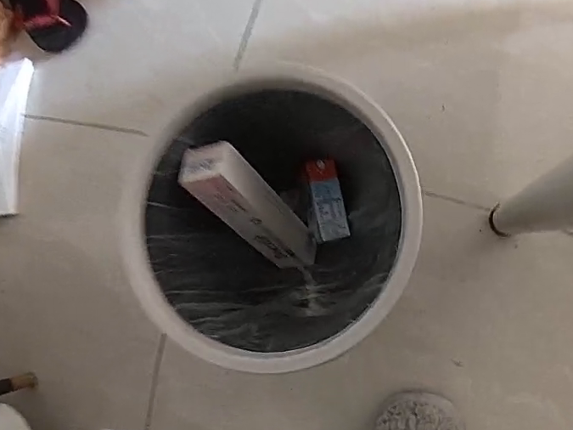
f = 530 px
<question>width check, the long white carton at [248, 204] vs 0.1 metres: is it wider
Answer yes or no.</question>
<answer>No</answer>
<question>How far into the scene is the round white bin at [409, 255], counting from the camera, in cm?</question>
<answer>39.0 centimetres</answer>
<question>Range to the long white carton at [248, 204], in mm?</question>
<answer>470 millimetres</answer>
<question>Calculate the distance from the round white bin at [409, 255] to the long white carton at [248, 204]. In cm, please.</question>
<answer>16.8 centimetres</answer>
